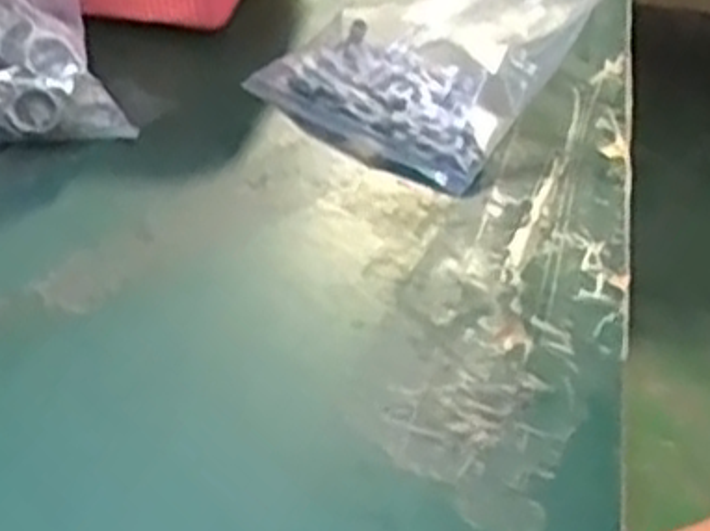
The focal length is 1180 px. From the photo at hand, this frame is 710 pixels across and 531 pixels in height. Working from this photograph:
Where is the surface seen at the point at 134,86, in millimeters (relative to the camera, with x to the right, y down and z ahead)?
(-113, -92, 611)

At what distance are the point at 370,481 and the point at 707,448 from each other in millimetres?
1134

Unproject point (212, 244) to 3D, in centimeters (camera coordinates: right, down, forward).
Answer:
(-6.1, -0.9, 51.5)

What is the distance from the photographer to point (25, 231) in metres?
0.52

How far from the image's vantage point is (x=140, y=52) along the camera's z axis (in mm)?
639

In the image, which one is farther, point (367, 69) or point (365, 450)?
point (367, 69)

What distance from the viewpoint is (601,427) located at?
44.1 cm

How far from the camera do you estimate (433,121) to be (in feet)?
1.90

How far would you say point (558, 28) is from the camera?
62.0 cm

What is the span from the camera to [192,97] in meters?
0.61

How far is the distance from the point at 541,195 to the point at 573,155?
42 millimetres

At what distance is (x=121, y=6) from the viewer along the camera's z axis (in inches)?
25.27

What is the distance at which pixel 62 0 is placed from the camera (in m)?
0.59

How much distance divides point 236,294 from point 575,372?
0.463 ft

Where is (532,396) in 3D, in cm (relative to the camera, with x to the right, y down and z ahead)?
(6.8, 5.0, 45.3)

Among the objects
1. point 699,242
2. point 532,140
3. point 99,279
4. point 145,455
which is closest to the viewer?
point 145,455

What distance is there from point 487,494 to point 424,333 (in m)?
0.09

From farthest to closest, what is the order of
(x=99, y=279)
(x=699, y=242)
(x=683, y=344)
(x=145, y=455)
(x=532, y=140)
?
(x=699, y=242) → (x=683, y=344) → (x=532, y=140) → (x=99, y=279) → (x=145, y=455)

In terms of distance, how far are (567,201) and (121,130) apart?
22.0 cm

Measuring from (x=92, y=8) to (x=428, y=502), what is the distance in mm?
365

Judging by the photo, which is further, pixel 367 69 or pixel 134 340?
pixel 367 69

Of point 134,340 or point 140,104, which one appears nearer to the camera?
point 134,340

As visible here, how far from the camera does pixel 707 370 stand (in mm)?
1532
